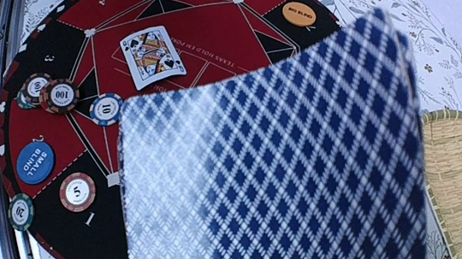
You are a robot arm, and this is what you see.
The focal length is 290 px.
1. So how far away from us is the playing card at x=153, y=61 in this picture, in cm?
The camera is 31.5 cm from the playing card at x=153, y=61.
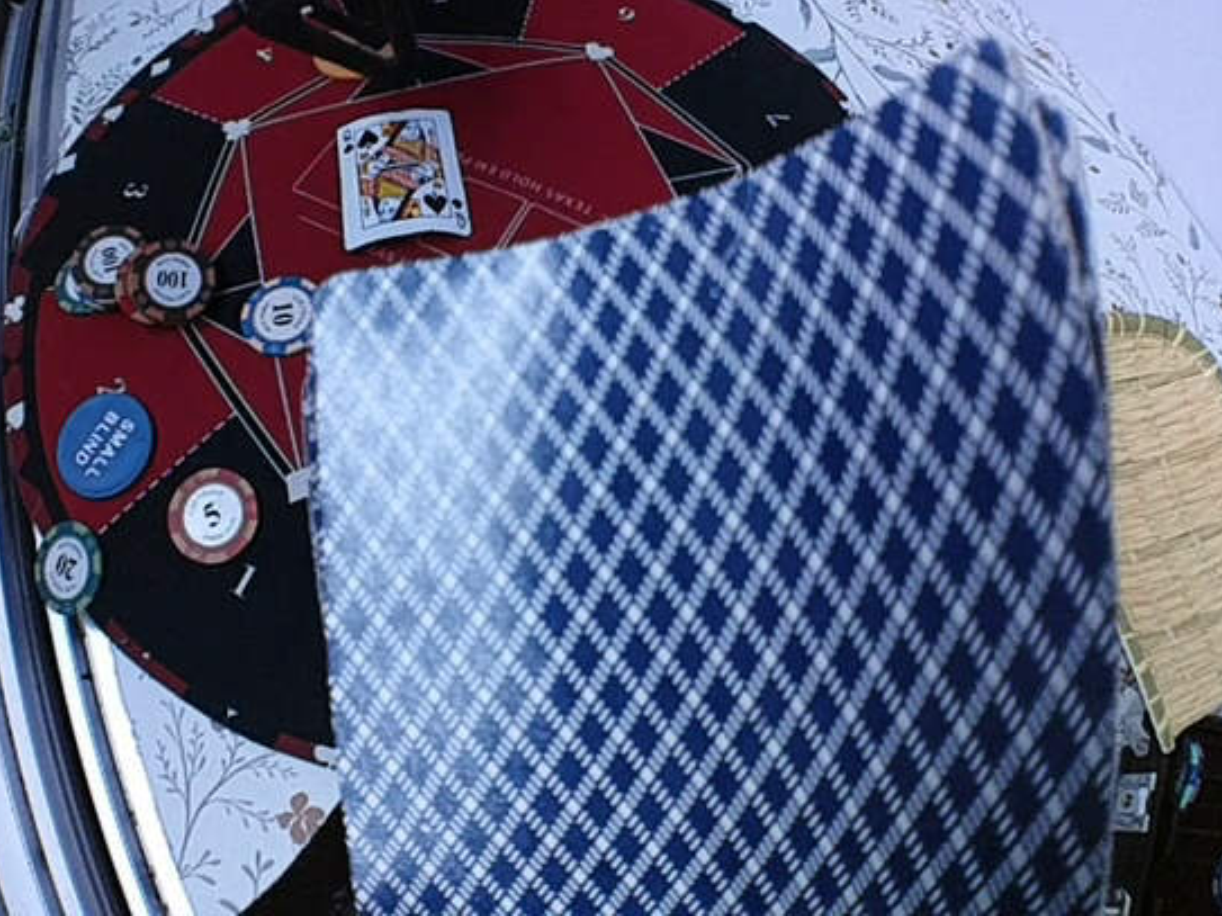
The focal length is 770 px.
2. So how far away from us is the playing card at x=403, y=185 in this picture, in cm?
The camera is 34.9 cm from the playing card at x=403, y=185.
